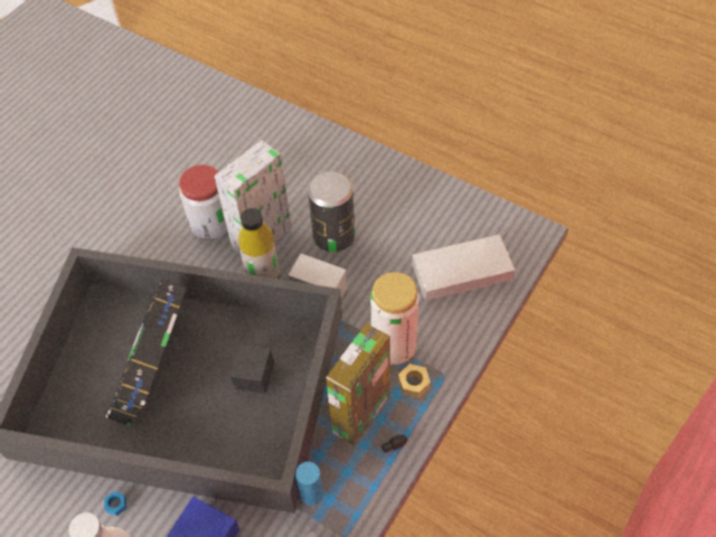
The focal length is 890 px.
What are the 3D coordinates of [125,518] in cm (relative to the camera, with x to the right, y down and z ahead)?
(-29.9, 32.2, 114.3)

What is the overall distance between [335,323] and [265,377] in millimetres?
121

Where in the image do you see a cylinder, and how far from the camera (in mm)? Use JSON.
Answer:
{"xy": [309, 483], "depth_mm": 1083}

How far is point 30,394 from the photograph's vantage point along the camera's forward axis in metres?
1.207

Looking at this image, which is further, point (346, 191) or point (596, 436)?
point (596, 436)

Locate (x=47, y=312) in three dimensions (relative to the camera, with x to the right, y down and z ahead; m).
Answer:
(-0.431, 0.061, 1.232)

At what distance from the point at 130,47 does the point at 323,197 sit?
23.72 inches

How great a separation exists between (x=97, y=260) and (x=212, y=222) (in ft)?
0.582

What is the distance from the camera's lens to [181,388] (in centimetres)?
124.2

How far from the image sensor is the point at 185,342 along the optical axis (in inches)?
50.49

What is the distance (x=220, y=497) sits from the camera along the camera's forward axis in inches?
45.14

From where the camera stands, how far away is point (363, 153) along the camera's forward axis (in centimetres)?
147.9

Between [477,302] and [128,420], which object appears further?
[477,302]

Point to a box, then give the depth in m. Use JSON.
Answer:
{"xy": [462, 267], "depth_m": 1.315}

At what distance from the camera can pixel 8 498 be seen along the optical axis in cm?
116.2

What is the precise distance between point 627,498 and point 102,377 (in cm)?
111.6

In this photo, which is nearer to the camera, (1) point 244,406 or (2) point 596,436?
(1) point 244,406

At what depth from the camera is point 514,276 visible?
133.6cm

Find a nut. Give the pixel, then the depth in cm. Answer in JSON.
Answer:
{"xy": [113, 498], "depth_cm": 115.2}

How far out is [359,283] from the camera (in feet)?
4.382

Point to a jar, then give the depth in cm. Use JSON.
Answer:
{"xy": [396, 313], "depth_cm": 114.0}
